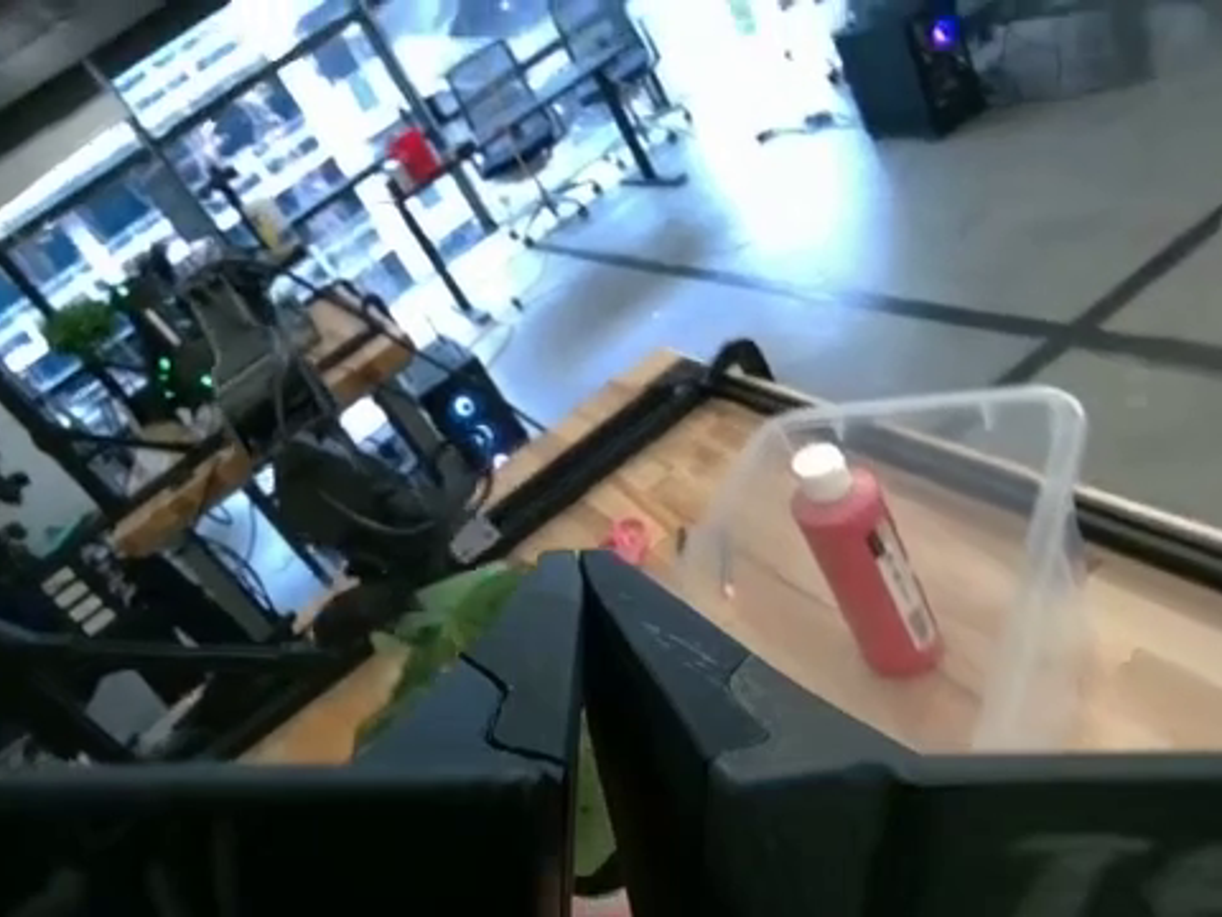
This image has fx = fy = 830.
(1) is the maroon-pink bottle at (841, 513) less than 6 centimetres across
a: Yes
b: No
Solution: a
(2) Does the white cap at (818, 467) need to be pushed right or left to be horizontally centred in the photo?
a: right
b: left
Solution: b
